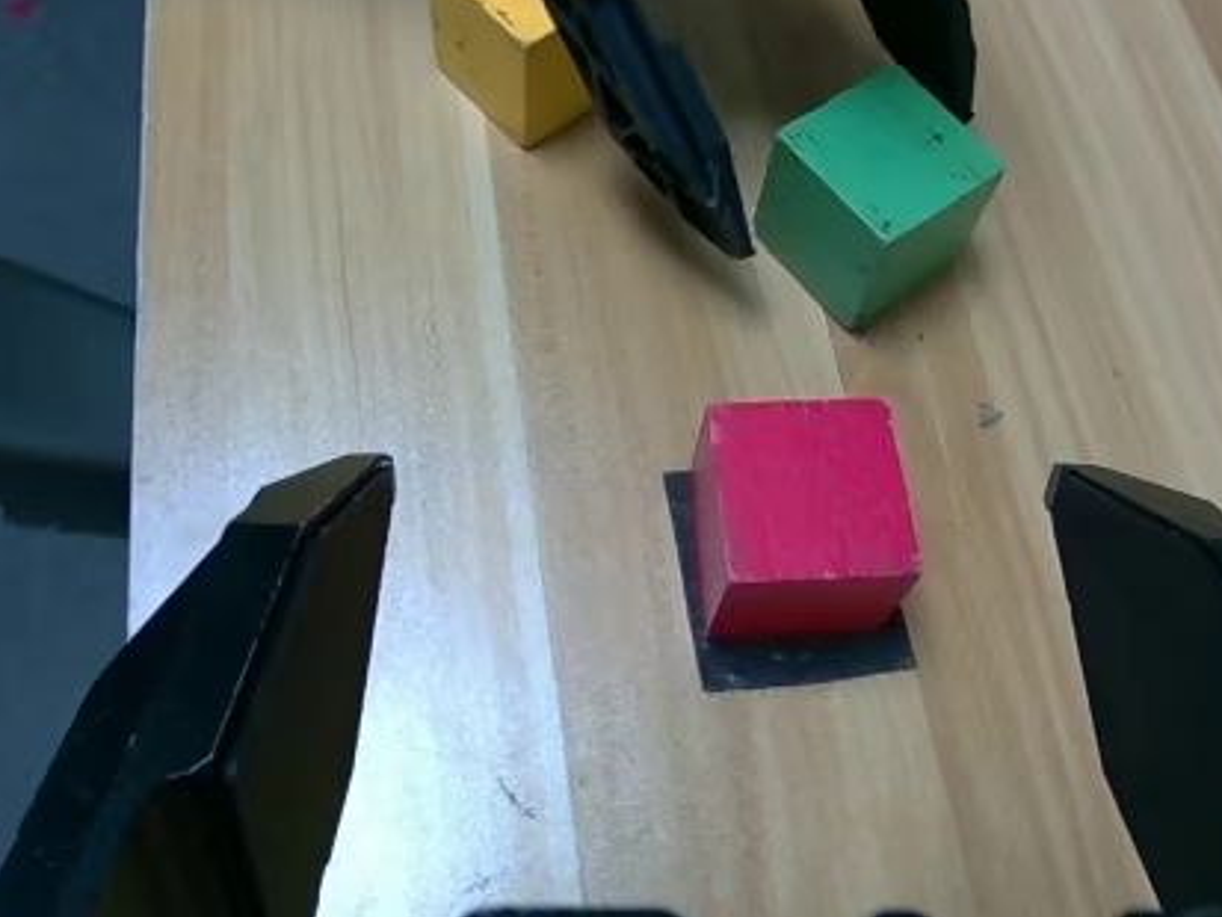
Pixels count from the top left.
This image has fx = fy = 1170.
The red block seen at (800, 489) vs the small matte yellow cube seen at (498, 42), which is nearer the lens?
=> red block
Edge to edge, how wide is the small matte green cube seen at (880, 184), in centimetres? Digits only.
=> 5
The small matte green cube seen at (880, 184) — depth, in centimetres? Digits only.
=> 28
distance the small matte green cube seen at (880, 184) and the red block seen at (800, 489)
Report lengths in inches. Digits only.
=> 3
